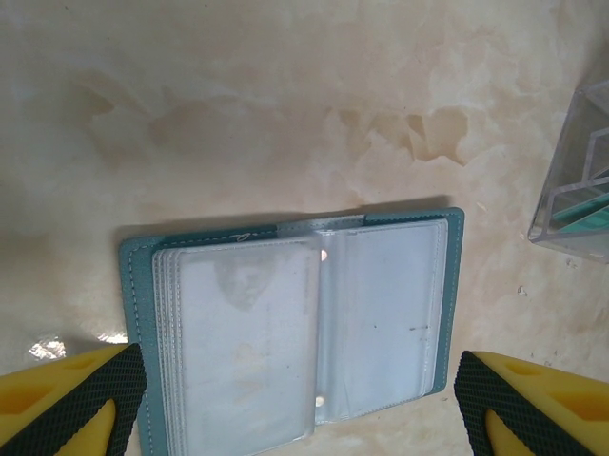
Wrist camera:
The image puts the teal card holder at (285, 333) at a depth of 155 mm.
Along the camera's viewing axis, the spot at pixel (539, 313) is 254 mm out.
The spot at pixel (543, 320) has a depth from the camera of 259 mm.
